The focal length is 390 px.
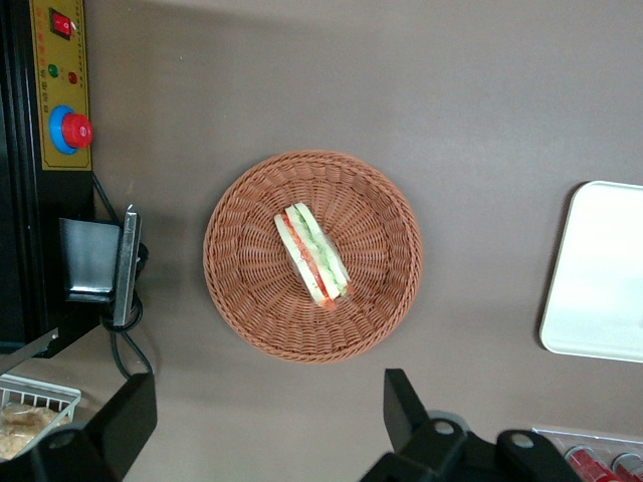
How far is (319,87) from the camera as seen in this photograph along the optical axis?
53.5 centimetres

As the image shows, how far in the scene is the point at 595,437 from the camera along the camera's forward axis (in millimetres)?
638

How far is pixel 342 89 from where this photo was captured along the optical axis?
53.6cm

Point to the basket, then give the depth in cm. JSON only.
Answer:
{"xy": [241, 291], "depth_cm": 56.5}

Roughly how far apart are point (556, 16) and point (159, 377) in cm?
77.7

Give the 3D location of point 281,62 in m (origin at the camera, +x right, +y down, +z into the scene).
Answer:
(-0.058, -0.250, 0.529)

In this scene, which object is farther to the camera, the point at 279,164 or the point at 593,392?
the point at 593,392

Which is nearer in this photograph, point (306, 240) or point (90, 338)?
point (306, 240)

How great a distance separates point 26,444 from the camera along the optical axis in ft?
1.808

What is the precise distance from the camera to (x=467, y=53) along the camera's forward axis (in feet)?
1.732

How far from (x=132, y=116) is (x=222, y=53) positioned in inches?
6.07

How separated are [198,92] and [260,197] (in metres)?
0.167

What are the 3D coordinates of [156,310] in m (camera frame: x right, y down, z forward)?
(-0.257, 0.099, 0.595)

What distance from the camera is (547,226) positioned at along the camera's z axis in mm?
573

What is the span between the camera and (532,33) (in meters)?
0.523

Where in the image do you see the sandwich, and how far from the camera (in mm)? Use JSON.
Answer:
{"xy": [312, 253], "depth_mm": 484}

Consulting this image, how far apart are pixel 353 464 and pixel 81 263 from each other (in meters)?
0.520

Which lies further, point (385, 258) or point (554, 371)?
point (554, 371)

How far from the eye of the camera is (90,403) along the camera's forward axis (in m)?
0.628
